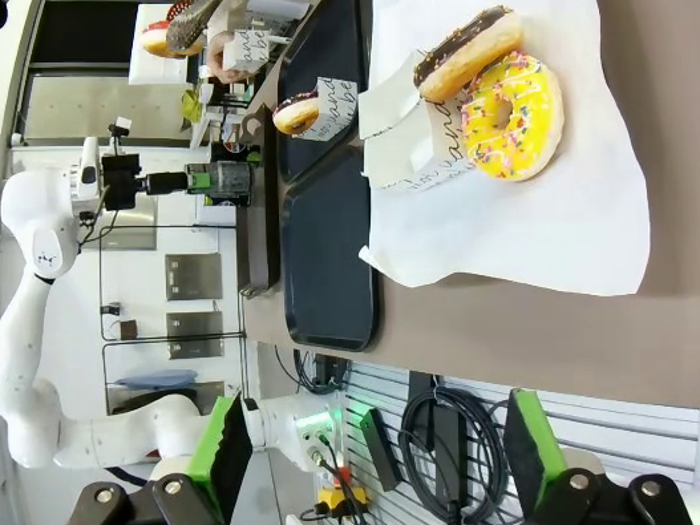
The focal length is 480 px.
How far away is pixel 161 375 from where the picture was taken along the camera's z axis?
374.8cm

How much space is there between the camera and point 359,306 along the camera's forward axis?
59.8 centimetres

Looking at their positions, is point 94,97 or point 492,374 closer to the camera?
point 492,374

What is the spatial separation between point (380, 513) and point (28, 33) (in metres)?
4.300

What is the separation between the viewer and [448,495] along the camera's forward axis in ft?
2.094

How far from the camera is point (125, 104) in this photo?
3629mm

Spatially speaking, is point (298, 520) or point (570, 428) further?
point (298, 520)

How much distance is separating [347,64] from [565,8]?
0.399 metres

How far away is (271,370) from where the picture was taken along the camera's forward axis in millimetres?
3776

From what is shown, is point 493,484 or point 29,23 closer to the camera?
point 493,484

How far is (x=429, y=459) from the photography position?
702 mm

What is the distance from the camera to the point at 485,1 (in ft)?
1.153

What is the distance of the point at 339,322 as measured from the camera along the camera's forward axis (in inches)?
25.66

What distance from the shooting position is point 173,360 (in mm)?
3791

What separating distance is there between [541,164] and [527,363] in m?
0.154

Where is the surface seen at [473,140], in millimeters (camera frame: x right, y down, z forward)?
(91, -91, 342)

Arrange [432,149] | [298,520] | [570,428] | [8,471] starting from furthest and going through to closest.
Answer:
1. [8,471]
2. [298,520]
3. [570,428]
4. [432,149]

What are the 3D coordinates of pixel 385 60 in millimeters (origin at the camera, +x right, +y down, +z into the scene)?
(38, -217, 486)

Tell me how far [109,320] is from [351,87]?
3648 millimetres

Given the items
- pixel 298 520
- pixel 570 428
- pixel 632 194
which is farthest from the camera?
pixel 298 520

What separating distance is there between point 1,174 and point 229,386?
2.654 meters

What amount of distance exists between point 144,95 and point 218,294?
1836 millimetres

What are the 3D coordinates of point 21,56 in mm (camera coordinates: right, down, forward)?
(-2696, -1699, 3040)
